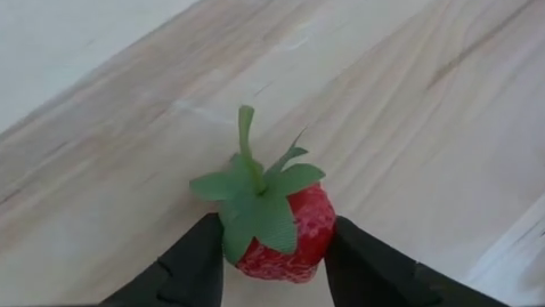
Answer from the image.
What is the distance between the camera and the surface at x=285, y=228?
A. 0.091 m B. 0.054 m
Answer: A
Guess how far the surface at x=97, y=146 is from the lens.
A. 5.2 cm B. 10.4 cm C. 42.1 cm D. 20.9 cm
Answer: B
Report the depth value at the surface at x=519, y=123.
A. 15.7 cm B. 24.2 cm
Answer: A
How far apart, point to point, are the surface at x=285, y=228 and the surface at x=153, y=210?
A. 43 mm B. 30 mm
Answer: A
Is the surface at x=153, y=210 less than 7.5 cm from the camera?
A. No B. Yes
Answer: A
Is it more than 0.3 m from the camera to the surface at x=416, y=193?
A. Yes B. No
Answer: B
